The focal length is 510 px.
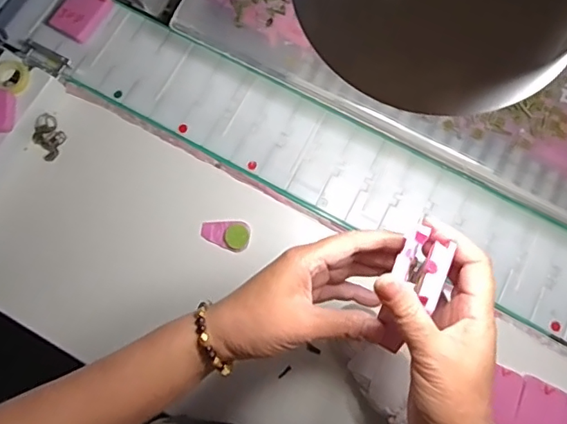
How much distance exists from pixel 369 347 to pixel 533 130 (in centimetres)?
27.6

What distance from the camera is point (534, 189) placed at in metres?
0.60

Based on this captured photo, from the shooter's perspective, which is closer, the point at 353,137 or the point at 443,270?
the point at 443,270

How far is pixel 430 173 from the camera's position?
1.962ft

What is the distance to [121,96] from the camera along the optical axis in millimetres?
623

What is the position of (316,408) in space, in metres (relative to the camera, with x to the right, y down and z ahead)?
(0.037, 0.202, 0.577)

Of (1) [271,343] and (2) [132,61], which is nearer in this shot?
(1) [271,343]

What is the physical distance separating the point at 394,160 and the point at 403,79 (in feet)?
1.41

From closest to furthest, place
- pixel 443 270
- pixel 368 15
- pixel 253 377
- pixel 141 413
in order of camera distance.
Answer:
pixel 368 15
pixel 443 270
pixel 141 413
pixel 253 377

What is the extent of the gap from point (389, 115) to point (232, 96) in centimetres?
19.5

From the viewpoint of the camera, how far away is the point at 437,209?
1.957 ft

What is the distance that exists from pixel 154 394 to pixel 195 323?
0.05m

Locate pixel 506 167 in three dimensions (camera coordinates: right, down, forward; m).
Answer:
(0.270, -0.056, 0.609)

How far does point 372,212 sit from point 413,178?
0.07 meters

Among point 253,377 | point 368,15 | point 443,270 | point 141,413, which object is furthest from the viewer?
point 253,377

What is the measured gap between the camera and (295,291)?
37.0 cm

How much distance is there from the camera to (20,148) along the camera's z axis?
23.96 inches

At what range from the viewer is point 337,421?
1.881 feet

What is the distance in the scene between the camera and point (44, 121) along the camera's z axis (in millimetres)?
612

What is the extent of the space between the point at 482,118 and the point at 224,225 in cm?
30.9

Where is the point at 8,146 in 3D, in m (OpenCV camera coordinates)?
(-0.315, -0.078, 0.591)

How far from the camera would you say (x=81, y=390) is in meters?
0.37

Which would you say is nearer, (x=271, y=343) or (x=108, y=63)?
(x=271, y=343)
